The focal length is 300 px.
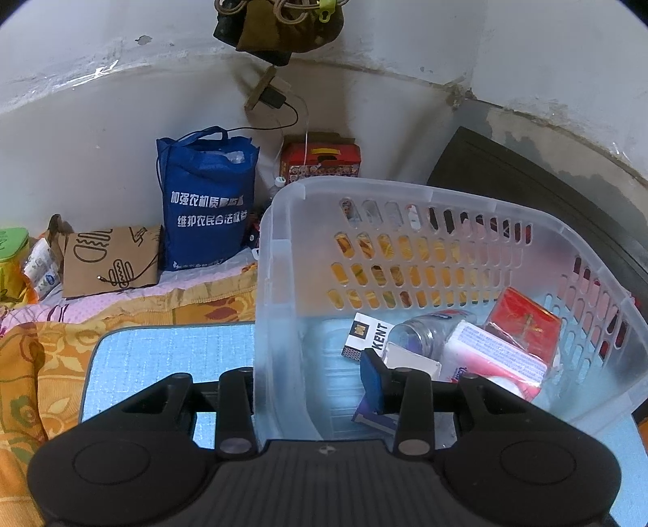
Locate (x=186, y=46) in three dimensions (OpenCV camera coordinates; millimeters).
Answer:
(-331, -584, 494)

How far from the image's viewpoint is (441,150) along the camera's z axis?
43.34 inches

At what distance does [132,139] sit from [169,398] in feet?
2.57

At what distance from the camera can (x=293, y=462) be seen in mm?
56

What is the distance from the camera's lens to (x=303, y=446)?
6.1cm

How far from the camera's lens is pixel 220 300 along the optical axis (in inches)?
24.66

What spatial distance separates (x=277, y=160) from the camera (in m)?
0.84

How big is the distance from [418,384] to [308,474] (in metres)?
0.05

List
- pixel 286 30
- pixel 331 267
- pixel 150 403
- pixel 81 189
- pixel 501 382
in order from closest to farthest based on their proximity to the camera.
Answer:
pixel 150 403, pixel 501 382, pixel 331 267, pixel 286 30, pixel 81 189

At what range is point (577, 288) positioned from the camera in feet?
0.63

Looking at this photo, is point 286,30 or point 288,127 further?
point 288,127

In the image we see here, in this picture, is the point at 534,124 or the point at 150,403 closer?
the point at 150,403

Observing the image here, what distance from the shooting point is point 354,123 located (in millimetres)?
873

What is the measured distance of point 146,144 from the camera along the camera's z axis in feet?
2.01

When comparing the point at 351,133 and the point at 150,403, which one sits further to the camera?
the point at 351,133

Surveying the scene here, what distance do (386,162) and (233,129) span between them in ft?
1.89

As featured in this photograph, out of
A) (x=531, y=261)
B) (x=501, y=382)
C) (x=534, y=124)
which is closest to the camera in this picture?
(x=501, y=382)

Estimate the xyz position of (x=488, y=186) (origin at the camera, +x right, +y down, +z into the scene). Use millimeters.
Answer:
(603, -370, 936)

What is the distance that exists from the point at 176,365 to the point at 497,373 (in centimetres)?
22.7

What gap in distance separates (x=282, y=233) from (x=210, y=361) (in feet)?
0.43

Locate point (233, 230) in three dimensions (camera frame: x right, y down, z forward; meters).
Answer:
(-0.231, -0.149, 0.749)

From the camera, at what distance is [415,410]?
0.07 meters

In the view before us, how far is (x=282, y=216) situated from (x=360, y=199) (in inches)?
2.29
